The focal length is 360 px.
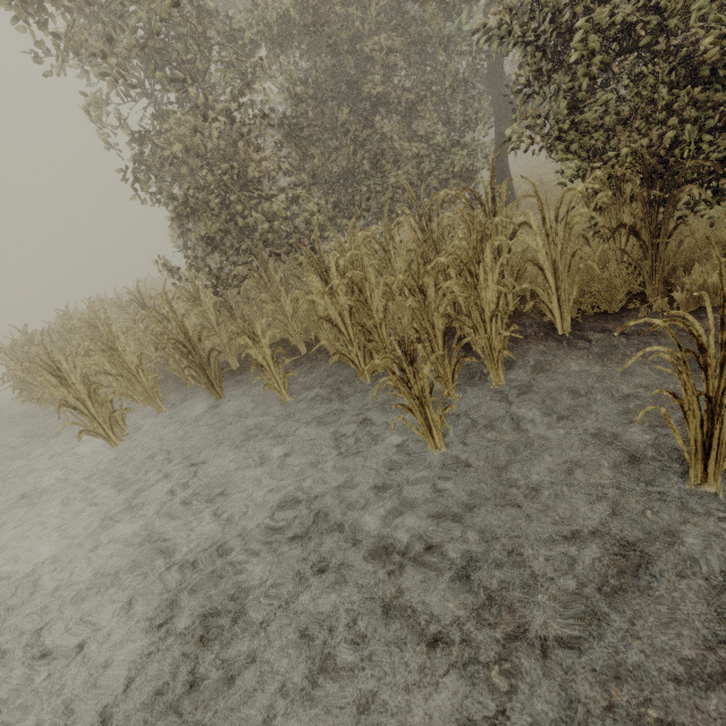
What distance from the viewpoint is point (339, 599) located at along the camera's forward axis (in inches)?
91.7

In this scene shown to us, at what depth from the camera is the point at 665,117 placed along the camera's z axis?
142 inches

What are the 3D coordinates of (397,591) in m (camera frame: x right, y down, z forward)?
(0.21, 1.42, 2.25)

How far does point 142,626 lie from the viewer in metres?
2.66

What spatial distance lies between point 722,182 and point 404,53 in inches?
278

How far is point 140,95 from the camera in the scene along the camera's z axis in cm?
606

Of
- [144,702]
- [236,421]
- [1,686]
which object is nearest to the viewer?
[144,702]

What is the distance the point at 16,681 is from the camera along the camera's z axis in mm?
2609

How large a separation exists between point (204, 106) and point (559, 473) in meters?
7.23

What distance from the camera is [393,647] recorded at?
1.99 meters

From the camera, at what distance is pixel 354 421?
4.05 metres

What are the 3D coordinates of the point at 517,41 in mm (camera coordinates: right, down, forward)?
(1612, -3348, 3779)

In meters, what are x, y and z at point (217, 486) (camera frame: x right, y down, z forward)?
(-1.55, 1.31, 3.86)

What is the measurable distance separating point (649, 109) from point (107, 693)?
6.68m

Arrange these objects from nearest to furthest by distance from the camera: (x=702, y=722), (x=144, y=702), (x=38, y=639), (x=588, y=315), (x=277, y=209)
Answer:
(x=702, y=722)
(x=144, y=702)
(x=38, y=639)
(x=588, y=315)
(x=277, y=209)

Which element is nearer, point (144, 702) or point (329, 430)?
point (144, 702)

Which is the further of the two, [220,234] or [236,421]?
[220,234]

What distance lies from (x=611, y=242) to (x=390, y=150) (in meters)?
5.90

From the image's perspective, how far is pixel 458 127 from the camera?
8.82 meters

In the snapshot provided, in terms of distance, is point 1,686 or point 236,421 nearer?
point 1,686

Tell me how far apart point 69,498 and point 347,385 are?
3899 mm

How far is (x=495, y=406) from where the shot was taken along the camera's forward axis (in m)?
3.45

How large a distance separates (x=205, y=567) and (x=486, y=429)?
2.61m
